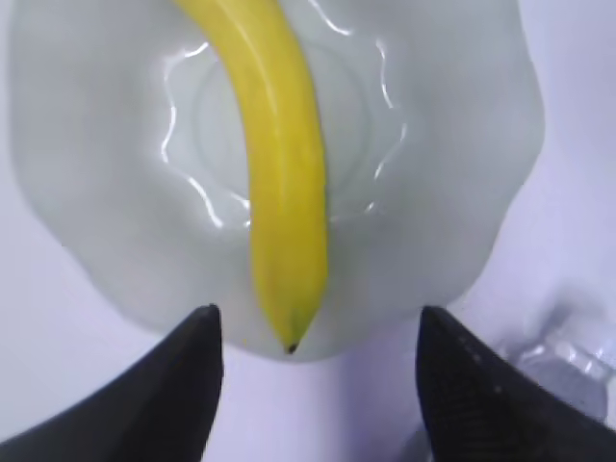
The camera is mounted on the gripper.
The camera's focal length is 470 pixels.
Prompt: Up or down, and how much, to bring the fingers in line with the curved yellow banana at (286,184) in the wrist camera picture? Answer in a sentence.
Response: It's 1.1 centimetres up.

Prompt: Up or down, and how much, to bring the fingers in line with the translucent pale green ruffled plate at (97,192) in the wrist camera picture? Answer in a sentence.
Response: It's 0.4 centimetres up.

Prompt: Say whether the translucent pale green ruffled plate at (97,192) is left of the gripper. Write 1 for yes and 0 for no.
Response: 1

Prompt: What is the forward (approach-axis) distance from the jaw tips to the curved yellow banana at (286,184)? Tell me briefly.
Response: Still 9.4 centimetres.

Prompt: What side-to-side motion aligns the claw with the curved yellow banana at (286,184)? Tell me briefly.
Response: Around 1.3 centimetres left.

Prompt: After going 18 centimetres forward, am I still short of the translucent pale green ruffled plate at (97,192)? Write 1 for yes and 0 for no.
Response: 0

